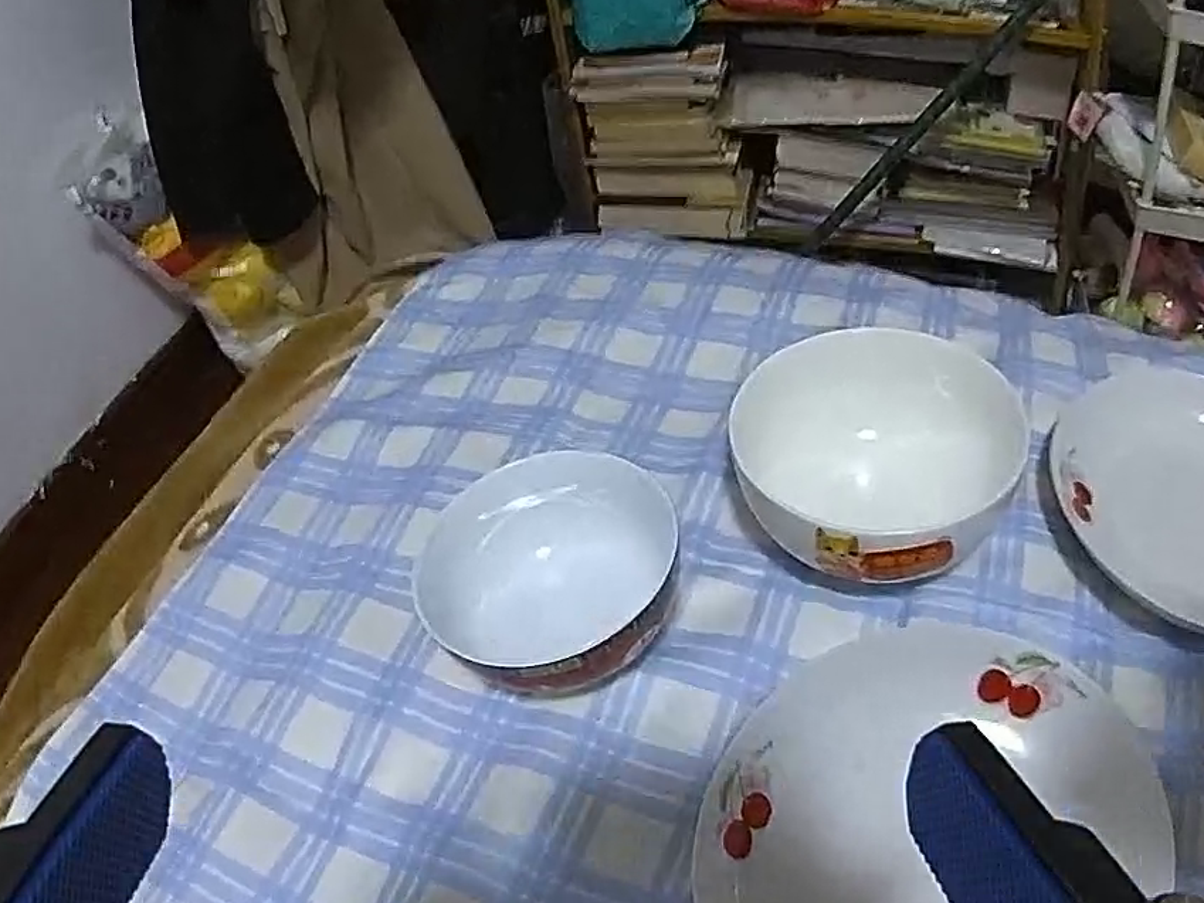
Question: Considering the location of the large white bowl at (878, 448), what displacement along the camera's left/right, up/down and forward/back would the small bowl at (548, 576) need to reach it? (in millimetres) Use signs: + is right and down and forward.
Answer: 161, -59, 4

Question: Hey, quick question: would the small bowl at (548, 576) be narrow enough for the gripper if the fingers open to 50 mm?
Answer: no

